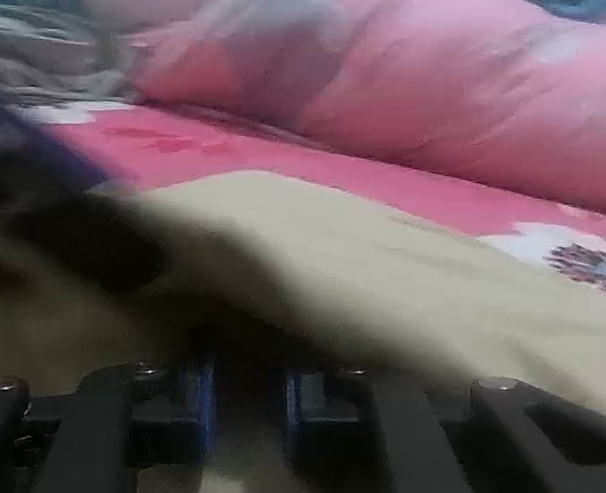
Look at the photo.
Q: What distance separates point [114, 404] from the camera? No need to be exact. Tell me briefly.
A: The depth is 82 millimetres.
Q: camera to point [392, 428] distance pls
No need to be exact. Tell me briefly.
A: Point [392, 428] sits about 78 millimetres away.
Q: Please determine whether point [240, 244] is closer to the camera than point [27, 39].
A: Yes
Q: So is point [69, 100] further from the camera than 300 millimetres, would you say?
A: Yes
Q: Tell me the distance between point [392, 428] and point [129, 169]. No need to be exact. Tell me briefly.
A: It comes to 428 millimetres.
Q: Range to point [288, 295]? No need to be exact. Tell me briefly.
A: I'd estimate 111 millimetres.
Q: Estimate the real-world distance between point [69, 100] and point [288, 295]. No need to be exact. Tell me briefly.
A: That's roughly 614 millimetres.
